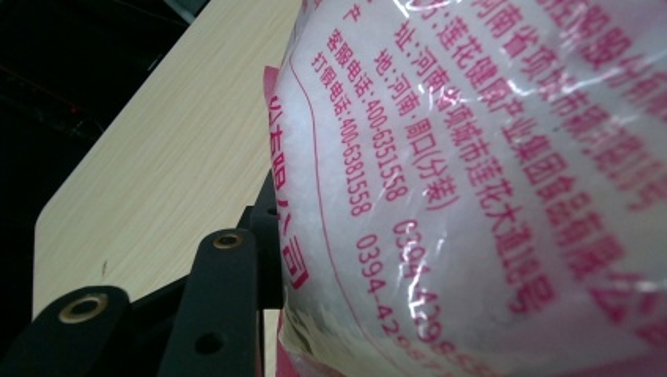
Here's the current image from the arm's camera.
sensor-to-pixel column 96, row 201 distance:
377 millimeters.
sensor-to-pixel column 128, row 215 distance:
327 millimeters.
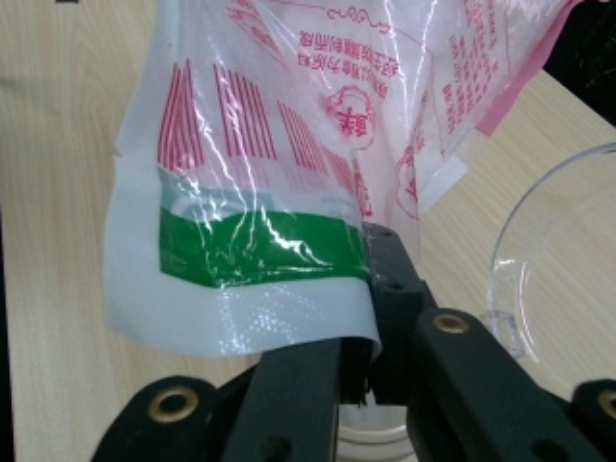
sensor-to-pixel column 206, row 205 distance:
80 millimeters.
sensor-to-pixel column 601, row 87 distance:
1686 millimeters.
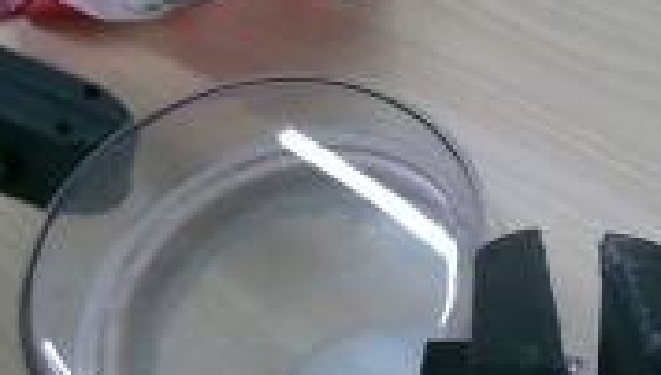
sensor-to-pixel column 5, row 146 distance:
168 millimeters.
sensor-to-pixel column 146, row 154 distance:
154 millimeters.
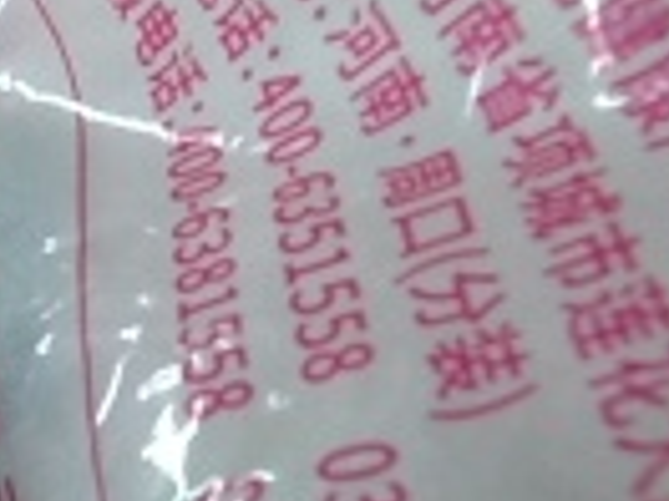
sensor-to-pixel column 377, row 468 distance:
68 millimeters.
sensor-to-pixel column 443, row 68 distance:
79 millimeters.
